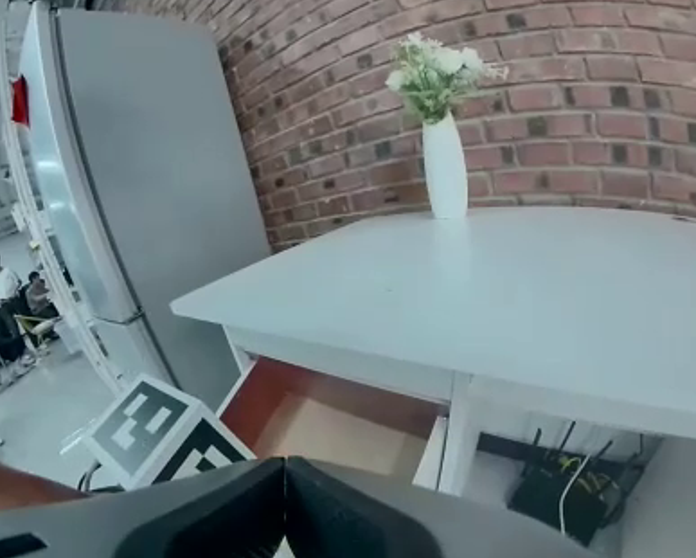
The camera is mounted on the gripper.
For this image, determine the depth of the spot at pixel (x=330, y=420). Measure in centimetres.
37.7cm
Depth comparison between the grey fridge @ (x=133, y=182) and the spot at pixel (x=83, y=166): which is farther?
the grey fridge @ (x=133, y=182)
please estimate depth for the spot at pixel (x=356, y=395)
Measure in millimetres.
332mm
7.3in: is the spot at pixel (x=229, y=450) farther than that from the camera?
no
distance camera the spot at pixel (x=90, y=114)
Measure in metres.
0.418m
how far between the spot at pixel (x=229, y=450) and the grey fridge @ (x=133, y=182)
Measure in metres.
0.672m
